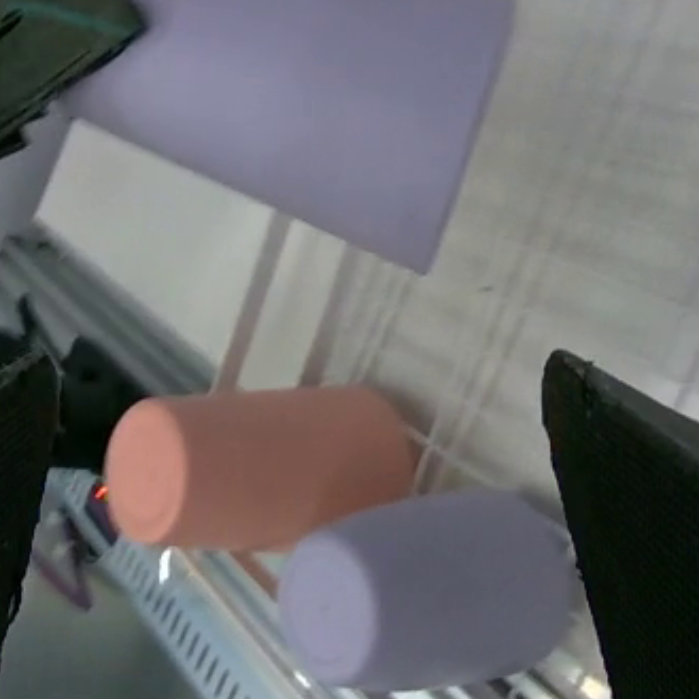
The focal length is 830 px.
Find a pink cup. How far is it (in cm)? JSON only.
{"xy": [243, 470], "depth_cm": 34.7}
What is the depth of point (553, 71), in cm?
42.9
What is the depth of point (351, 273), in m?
0.496
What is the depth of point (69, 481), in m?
0.654
